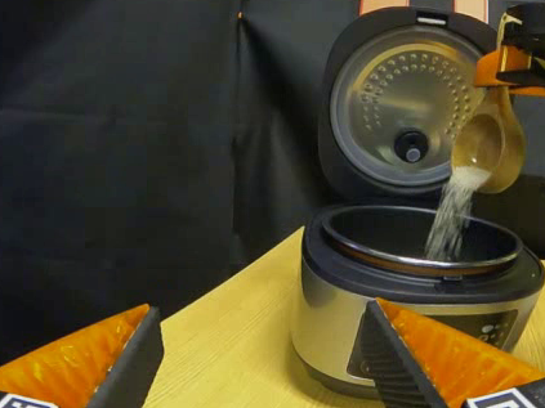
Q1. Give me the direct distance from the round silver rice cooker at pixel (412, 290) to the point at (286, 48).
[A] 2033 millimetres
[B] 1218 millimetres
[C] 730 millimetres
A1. C

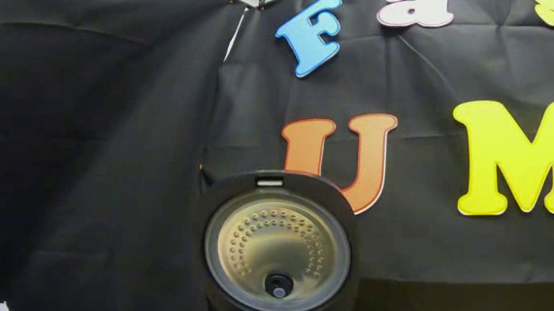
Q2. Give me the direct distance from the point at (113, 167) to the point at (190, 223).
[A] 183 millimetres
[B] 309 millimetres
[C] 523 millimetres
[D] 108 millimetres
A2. B

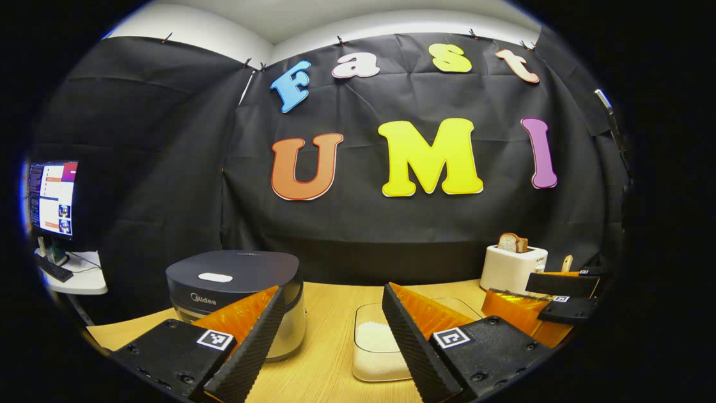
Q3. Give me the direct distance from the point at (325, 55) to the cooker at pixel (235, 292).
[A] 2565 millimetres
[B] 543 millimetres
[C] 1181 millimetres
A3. C

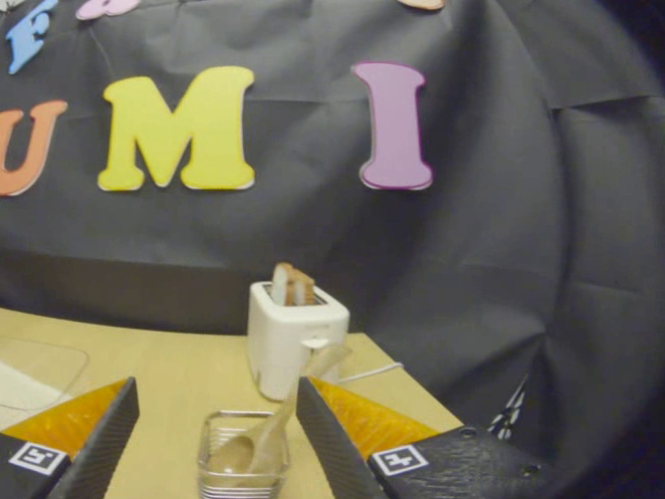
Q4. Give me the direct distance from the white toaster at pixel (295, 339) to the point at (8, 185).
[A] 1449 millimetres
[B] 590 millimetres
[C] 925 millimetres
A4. C

